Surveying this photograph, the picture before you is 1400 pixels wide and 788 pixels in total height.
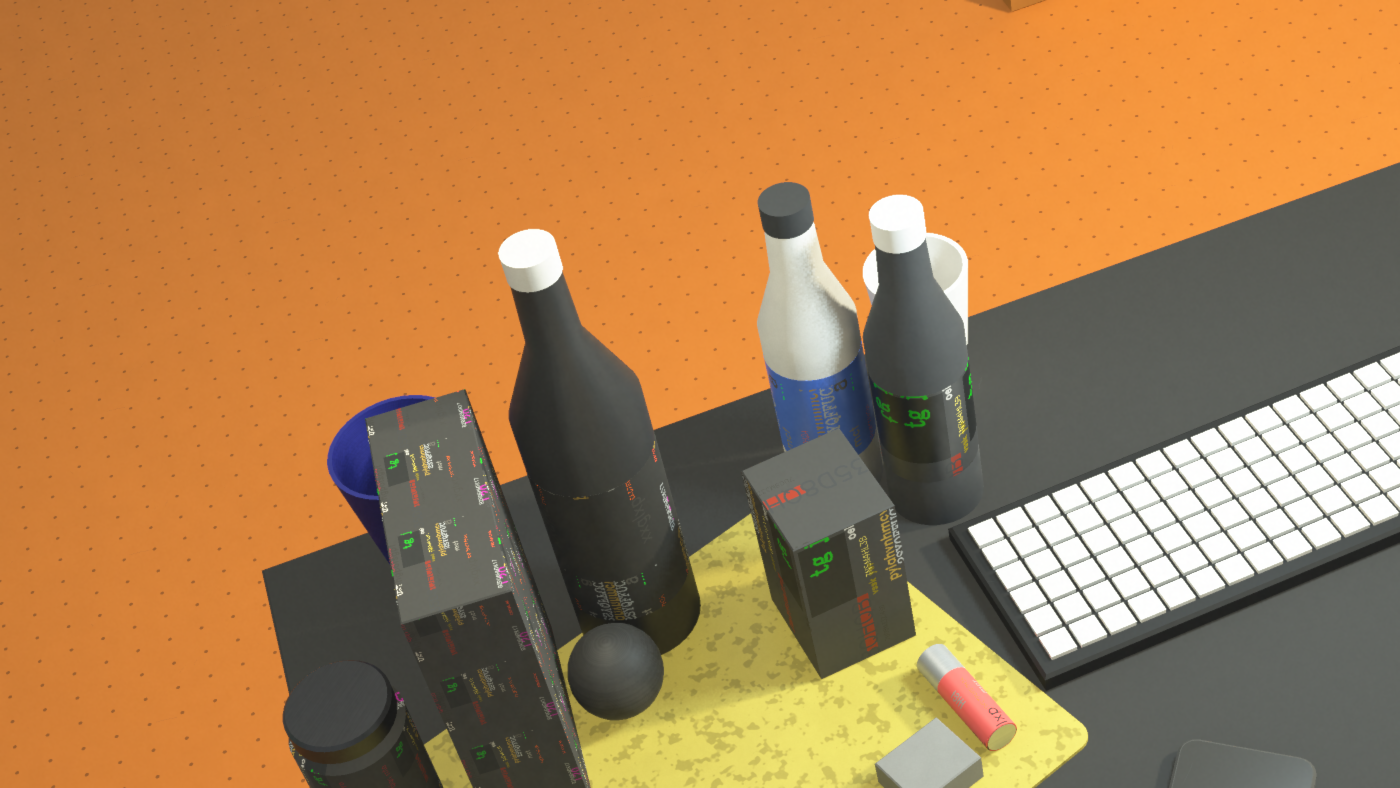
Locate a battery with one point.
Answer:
[966, 697]

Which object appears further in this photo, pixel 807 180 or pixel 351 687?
pixel 807 180

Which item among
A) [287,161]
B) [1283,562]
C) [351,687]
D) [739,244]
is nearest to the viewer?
[351,687]

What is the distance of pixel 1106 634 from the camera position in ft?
3.929

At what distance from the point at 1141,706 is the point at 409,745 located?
0.410 m

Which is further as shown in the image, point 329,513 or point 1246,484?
point 329,513

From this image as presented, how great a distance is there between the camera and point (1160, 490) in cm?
126.6

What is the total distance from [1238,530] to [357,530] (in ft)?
4.015

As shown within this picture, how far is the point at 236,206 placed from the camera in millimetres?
2693

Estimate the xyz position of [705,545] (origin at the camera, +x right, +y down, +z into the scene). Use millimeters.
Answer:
(3, 96, 1322)

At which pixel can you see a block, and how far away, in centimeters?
[930,761], 115.1 centimeters

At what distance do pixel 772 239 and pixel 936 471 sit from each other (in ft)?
0.609

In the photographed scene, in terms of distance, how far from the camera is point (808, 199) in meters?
1.178

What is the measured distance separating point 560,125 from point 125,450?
0.697 m

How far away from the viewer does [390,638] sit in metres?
1.314

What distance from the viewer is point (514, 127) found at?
8.883 ft

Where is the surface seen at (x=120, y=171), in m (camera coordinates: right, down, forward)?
(-0.776, -0.298, 2.795)

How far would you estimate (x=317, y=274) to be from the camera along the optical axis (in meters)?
2.565

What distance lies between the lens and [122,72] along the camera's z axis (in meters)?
2.966
